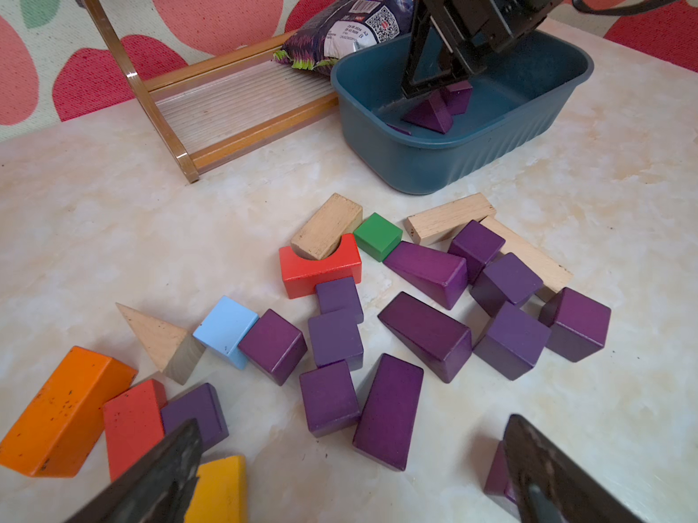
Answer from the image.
Question: From where the fingers are now, what move reaches the yellow block at pixel (218,493)? Give all three directions. Report lengths in inches. A rough figure will do. Return JSON. Positive means right and down and forward.
Answer: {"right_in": -3, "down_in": 3, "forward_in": 1}

Question: lateral offset of the green cube at pixel (377,235) from the gripper fingers (inches)? A rough figure will do. Return JSON. Use signs: + is right.
Answer: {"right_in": 1}

Question: Left of the end effector or right of it, where's the orange block at pixel (61,415)? Return JSON.
Answer: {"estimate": "left"}

Question: How far apart are the fingertips and the light blue block at pixel (225,332) (inches)? A rough figure will do. Return JSON.
Answer: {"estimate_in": 5}

Question: How far away along the pointing direction is the red block at pixel (130,425) from the gripper fingertips (inches)? A rough figure will do. Return JSON.
Answer: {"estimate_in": 2}

Question: how far do the fingers have to go forward to get to the orange block at pixel (61,415)
Report lengths in inches. A rough figure will do. Return JSON.
Answer: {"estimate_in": 2}

Question: Would you say the red block at pixel (130,425) is left or right of the gripper? Return JSON.
Answer: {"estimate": "left"}

